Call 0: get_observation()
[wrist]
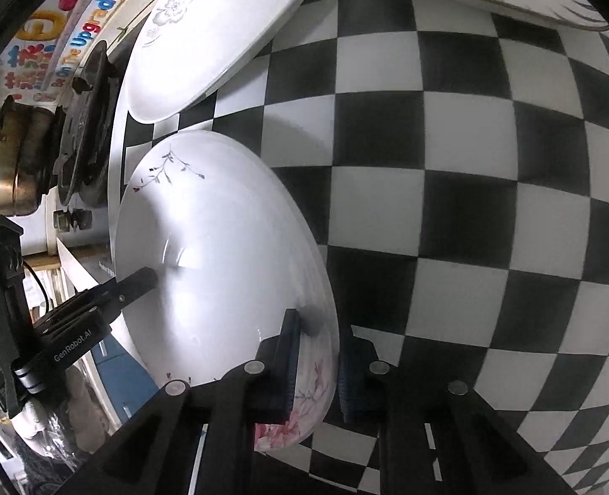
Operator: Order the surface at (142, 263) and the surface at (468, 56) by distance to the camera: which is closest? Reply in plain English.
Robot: The surface at (468, 56) is the nearer one.
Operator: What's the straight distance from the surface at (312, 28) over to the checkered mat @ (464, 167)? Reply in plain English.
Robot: About 12.8 cm, straight-line.
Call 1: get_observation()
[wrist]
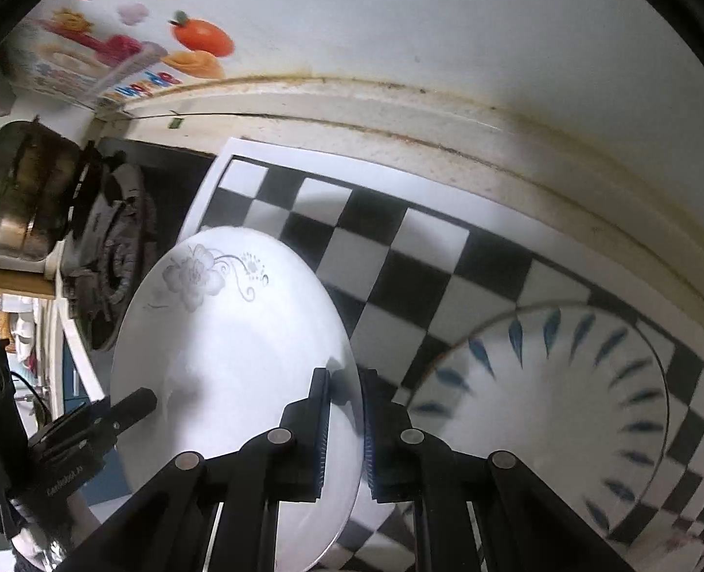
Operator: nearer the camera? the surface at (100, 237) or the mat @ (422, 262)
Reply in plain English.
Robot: The nearer one is the mat @ (422, 262).
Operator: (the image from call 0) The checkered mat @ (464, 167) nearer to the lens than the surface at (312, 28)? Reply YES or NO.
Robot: YES
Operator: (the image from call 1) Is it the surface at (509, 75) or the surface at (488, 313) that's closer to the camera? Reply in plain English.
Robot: The surface at (509, 75).
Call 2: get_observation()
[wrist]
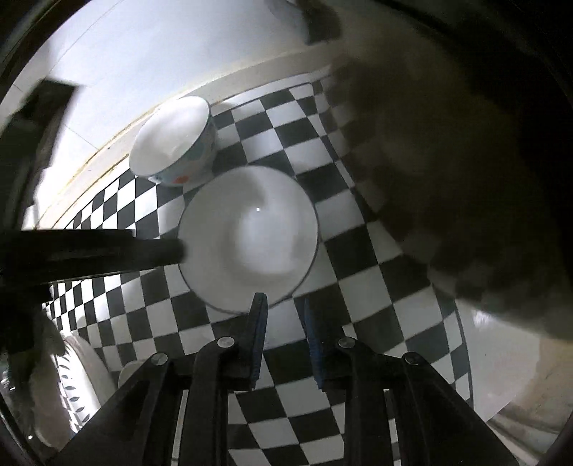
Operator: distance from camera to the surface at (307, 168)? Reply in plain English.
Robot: It's roughly 23.0 cm from the lens.
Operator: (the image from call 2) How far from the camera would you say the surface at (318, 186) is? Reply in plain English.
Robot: The surface at (318, 186) sits about 22.4 cm away.
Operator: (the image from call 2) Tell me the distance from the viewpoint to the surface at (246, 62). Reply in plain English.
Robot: 23.9 cm, roughly.
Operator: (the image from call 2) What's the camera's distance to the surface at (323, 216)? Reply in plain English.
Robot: 21.6 cm, roughly.
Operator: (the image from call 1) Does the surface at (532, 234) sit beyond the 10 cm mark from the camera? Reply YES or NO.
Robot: YES
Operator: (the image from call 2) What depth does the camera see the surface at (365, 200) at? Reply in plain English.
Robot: About 20.6 cm from the camera.
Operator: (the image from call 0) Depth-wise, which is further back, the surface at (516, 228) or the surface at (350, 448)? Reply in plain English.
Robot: The surface at (350, 448) sits farther back.
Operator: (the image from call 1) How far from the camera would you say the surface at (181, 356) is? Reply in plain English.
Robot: I'd say 19.0 cm.
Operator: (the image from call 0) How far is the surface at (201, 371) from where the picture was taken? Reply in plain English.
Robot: Roughly 17.4 cm.
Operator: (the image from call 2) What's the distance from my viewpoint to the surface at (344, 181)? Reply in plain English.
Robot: It's roughly 22.0 cm from the lens.
